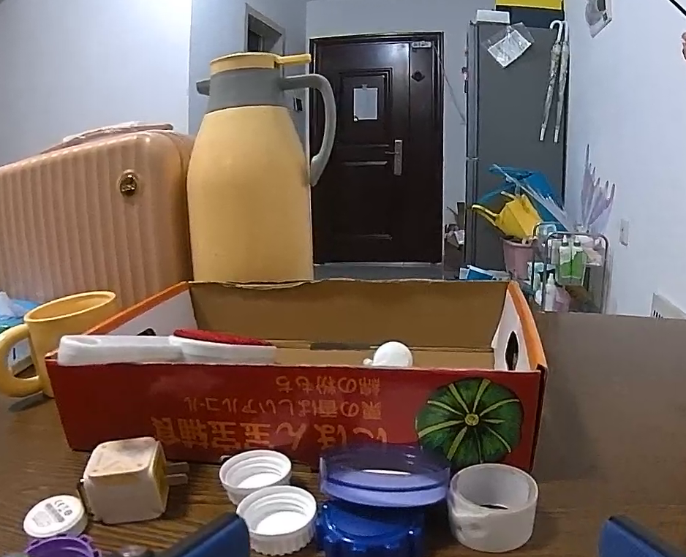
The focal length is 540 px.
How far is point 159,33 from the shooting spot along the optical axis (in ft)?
8.913

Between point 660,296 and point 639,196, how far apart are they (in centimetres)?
41.5

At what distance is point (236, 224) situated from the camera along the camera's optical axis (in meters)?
0.577

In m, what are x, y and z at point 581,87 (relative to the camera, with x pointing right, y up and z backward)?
(1.134, 1.015, -2.443)

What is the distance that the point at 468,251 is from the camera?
3185mm

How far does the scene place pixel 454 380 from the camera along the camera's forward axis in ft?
0.913

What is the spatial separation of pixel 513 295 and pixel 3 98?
3.748 metres

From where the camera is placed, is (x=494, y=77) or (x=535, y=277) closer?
(x=535, y=277)

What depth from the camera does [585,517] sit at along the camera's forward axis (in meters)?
0.247

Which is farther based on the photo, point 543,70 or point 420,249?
point 420,249

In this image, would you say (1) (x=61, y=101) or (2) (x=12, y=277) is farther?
(1) (x=61, y=101)

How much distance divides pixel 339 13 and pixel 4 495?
4.991 meters

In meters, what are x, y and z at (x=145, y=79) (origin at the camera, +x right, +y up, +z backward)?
(-1.117, 1.150, -2.783)

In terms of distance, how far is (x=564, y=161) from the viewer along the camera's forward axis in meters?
2.851

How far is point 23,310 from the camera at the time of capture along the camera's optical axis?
1.806ft

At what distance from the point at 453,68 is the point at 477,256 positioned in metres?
2.198

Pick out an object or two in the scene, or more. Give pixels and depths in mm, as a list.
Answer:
- dark blue cap (371, 533): 227 mm

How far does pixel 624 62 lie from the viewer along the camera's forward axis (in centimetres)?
172.7
